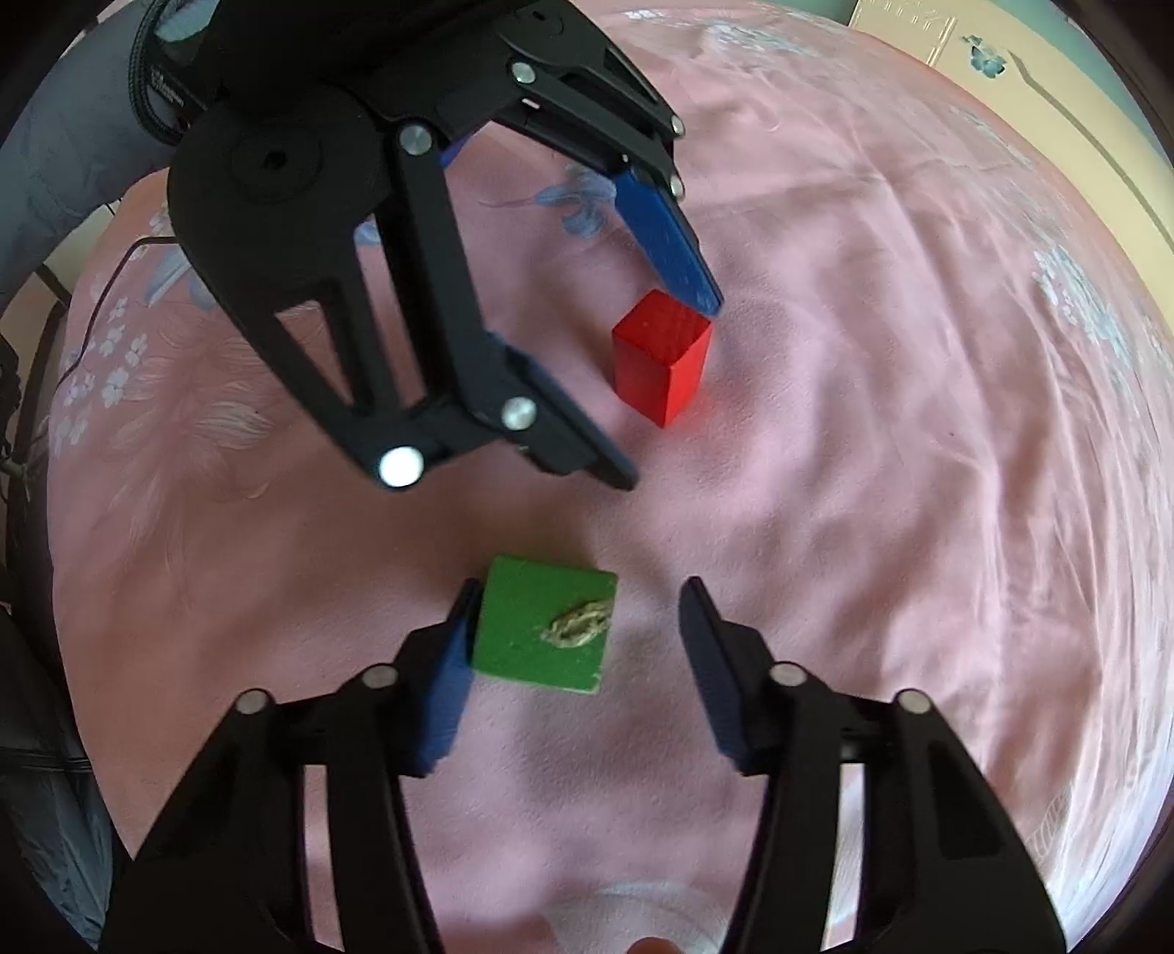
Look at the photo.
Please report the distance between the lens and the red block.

Roughly 0.111 m

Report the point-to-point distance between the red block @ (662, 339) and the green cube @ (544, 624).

Roughly 0.076 m

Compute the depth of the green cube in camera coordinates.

Roughly 0.097 m

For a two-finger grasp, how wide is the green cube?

Roughly 0.029 m

